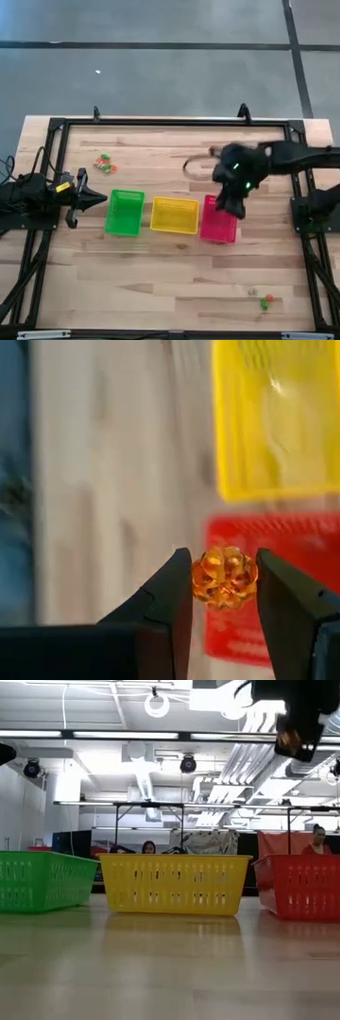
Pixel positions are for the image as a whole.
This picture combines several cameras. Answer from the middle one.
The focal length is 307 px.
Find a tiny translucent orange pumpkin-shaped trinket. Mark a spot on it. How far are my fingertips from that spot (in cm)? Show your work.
Where the fingertips would meet: at (230, 562), depth ≈ 10.9 cm
Tiny translucent orange pumpkin-shaped trinket: at (225, 579), depth ≈ 9.7 cm
Ahead = object depth - fingertip depth = 9.7 - 10.9 = -1.2 cm
Right of the fingertips ≈ -0.3 cm
Down from the fingertips ≈ 0.4 cm
Total distance = sqrt(ahead^2 + right^2 + down^2) = sqrt((-1.2)^2 + (-0.3)^2 + 0.4^2) = 1.3 cm
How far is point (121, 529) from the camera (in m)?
0.348
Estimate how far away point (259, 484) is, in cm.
28.5
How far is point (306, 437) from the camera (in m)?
0.277
